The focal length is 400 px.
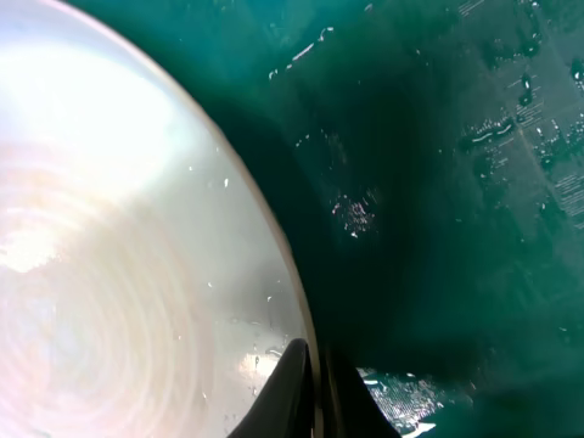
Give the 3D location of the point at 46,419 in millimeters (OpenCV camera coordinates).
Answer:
(-77, 63, 128)

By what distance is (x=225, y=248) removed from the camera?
10.2 cm

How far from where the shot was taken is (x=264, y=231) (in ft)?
0.32

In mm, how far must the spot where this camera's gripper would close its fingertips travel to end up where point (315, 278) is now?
20

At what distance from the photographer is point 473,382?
92 mm

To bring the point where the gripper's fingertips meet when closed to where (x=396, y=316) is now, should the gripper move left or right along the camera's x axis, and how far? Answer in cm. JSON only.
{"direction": "right", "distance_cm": 2.0}

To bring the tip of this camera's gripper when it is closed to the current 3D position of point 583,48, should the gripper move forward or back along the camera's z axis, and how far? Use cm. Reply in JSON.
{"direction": "back", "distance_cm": 2.1}

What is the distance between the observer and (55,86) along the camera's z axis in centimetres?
10.9

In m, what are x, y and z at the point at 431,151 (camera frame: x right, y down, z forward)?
(0.031, -0.015, 0.086)

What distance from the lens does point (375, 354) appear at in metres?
0.10

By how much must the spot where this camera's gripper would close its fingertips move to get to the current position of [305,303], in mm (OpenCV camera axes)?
(-2, -13, 4)

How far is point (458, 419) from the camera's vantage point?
0.311 feet

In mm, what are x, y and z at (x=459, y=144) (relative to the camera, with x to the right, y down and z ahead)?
(37, -16, 84)

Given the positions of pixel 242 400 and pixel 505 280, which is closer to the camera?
pixel 505 280

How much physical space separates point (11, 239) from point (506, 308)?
0.452 ft

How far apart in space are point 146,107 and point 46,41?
0.111ft

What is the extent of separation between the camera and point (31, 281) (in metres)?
0.12

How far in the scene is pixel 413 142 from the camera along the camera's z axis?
87mm

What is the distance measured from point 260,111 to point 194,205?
29 mm

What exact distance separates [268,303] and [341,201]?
3.2cm

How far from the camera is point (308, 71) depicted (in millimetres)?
91

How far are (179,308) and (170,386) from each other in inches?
0.93

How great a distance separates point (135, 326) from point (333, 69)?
8.7cm
